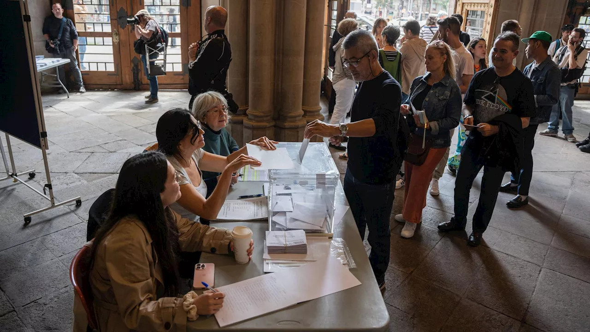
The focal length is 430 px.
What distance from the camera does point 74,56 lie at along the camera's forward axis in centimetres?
852

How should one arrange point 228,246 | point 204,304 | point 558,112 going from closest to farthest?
point 204,304 < point 228,246 < point 558,112

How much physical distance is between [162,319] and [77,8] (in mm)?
8657

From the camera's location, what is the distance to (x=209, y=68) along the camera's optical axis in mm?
4160

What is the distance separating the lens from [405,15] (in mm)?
11820

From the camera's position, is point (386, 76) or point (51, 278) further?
point (51, 278)

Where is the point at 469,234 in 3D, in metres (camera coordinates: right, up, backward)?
(1.53, -0.60, -3.79)

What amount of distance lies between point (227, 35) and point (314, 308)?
4140 millimetres

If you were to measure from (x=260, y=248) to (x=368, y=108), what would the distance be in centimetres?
99

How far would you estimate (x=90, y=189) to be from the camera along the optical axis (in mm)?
4449

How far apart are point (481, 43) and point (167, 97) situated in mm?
6055

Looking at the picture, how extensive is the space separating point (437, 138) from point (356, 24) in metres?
2.66

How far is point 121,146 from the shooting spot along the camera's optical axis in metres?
5.81

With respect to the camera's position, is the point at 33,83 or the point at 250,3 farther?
the point at 250,3

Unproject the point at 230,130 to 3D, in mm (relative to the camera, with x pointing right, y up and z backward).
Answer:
(-784, 430, -5277)

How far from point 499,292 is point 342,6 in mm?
5954

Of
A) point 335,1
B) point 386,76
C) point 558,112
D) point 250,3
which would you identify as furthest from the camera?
point 335,1

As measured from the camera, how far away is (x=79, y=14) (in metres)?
8.48

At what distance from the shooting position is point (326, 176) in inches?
83.7

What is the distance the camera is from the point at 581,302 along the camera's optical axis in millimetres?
2941

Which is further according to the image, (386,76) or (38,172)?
(38,172)

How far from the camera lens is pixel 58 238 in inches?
138

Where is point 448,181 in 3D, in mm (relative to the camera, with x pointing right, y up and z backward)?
(1767, -177, -4973)
